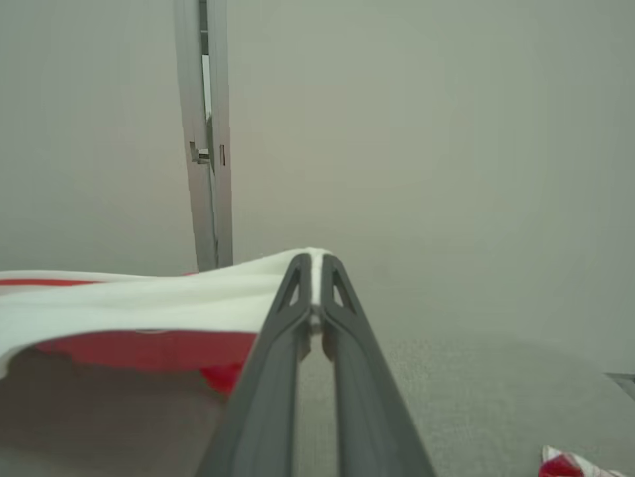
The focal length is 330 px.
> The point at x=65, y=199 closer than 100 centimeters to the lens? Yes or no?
yes
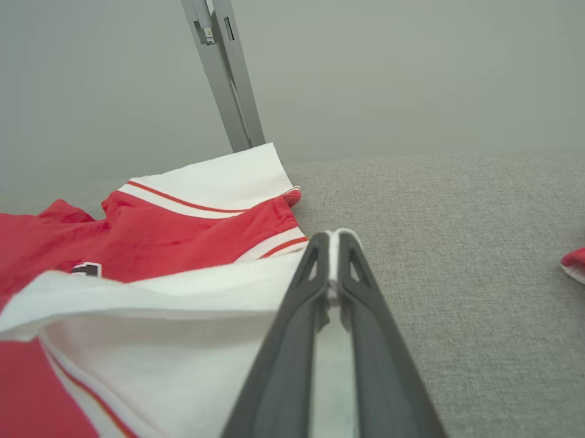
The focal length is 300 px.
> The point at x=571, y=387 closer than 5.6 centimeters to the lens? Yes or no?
no
